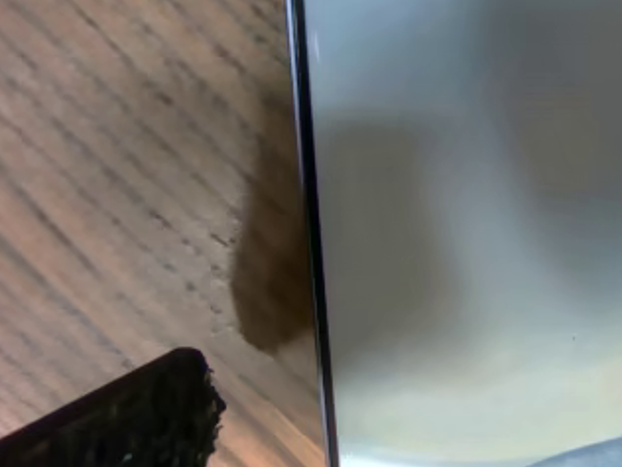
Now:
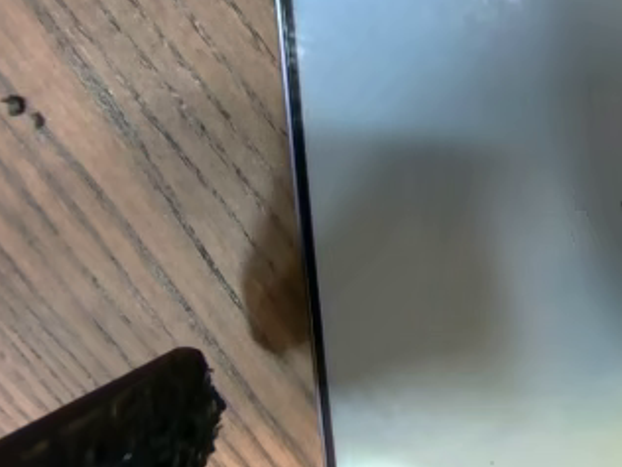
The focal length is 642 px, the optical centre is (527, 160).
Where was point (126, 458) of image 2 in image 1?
on the gripper
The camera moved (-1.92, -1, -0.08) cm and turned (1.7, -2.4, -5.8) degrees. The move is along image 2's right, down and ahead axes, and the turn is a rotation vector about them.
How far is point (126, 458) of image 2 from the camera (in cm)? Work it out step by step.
In image 1: it moves with the camera, so can't triangulate
Depth by eye ≈ 7.6 cm
